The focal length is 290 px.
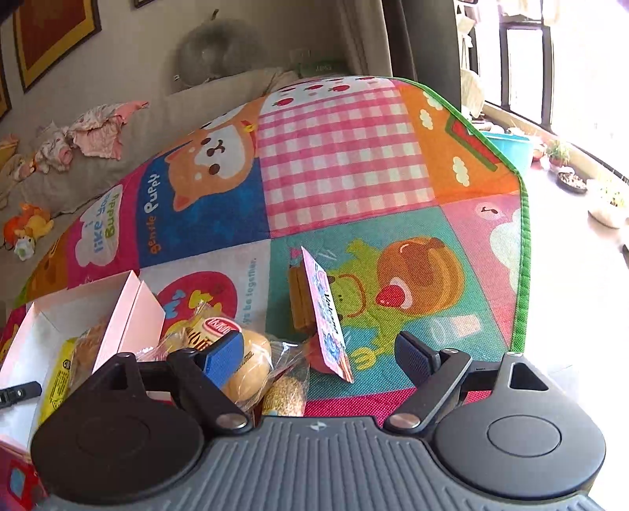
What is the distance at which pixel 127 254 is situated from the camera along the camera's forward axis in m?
0.36

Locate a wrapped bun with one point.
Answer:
[247, 365]

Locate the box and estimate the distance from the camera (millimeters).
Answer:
(130, 314), 220 millimeters

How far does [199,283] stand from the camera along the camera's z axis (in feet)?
1.04

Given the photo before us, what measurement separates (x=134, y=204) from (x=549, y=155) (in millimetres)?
2322

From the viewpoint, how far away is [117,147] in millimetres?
899

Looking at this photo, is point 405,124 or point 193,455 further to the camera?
point 405,124

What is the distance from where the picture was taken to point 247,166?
0.35 metres

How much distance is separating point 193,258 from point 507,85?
3.15 metres

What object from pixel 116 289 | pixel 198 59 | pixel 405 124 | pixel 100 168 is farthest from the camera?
pixel 100 168

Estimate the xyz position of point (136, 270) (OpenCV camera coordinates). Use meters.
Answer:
(-0.258, 0.007, 0.359)

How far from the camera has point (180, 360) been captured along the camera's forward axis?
0.274ft

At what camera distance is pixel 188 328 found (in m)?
0.19

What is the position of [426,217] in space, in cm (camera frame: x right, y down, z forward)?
(11.9, -5.3, 30.4)

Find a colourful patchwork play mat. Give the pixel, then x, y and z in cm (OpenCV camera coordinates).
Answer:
[346, 157], at (3.4, -13.0, 33.5)

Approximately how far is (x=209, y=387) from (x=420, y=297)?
21.1 cm

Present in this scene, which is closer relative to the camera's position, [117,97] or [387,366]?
[387,366]

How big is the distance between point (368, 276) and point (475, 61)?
354.3cm

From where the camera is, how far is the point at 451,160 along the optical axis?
31.9 cm

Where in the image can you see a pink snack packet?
[326,314]

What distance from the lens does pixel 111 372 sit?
0.228 ft
